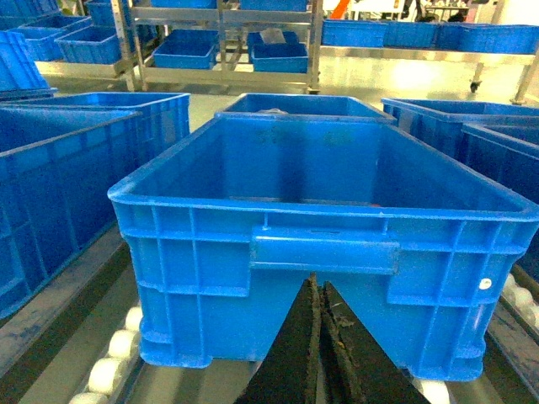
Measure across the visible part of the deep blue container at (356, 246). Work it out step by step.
Actual size ≈ 29.6 cm
Opposite edges: (123, 235), (520, 255)
Size in the image = √((520 − 123)² + (255 − 235)²) = 398 px
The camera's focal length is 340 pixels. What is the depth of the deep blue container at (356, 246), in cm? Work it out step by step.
Depth = focal length × actual size / size in the image = 340 × 29.6 / 398 = 25.3 cm
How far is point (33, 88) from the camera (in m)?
0.979
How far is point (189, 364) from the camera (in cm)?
28.9
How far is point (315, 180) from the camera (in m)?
0.654
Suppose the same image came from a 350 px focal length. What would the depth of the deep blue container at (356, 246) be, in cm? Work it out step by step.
Depth = focal length × actual size / size in the image = 350 × 29.6 / 398 = 26.0 cm
